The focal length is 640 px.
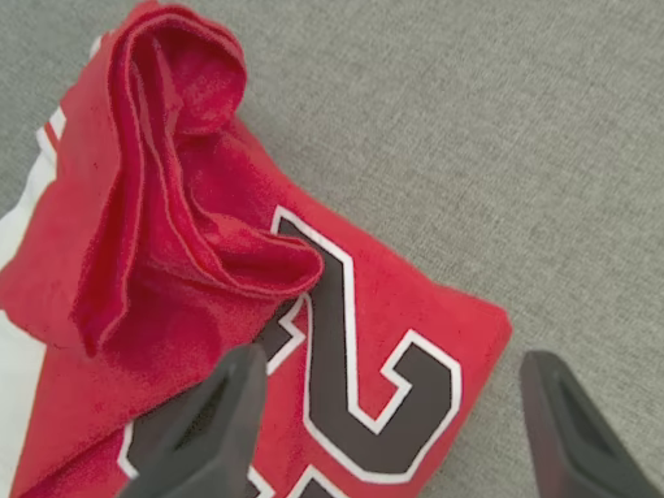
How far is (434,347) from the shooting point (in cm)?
17.3

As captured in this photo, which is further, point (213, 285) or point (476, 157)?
point (476, 157)

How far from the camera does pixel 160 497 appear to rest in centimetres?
7.6

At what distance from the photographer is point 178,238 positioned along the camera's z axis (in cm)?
16.4

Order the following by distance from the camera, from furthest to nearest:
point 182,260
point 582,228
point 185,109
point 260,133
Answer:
point 260,133, point 582,228, point 185,109, point 182,260

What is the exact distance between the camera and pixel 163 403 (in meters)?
0.19

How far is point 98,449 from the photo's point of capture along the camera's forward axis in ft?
0.63

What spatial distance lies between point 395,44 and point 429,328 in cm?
13.1

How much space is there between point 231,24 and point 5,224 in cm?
12.0

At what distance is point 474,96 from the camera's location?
0.798 ft

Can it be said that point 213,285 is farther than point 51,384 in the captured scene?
No

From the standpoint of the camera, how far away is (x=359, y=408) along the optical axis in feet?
0.56

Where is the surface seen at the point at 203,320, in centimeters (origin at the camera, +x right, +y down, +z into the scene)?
(-3.9, 2.2, 19.3)

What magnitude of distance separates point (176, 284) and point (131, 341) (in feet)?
0.09

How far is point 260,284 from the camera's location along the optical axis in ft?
0.56

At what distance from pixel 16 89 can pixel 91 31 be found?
1.59 inches

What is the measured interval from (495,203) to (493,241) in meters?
0.01

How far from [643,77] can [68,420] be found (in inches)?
9.11

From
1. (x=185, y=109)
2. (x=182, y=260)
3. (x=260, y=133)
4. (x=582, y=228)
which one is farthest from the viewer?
(x=260, y=133)

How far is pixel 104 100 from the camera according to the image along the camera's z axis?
173mm

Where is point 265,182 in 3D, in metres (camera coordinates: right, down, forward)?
(-0.020, -0.020, 0.201)

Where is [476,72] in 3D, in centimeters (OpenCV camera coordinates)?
(5.5, -6.7, 24.7)

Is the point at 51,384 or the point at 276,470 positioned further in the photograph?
the point at 51,384
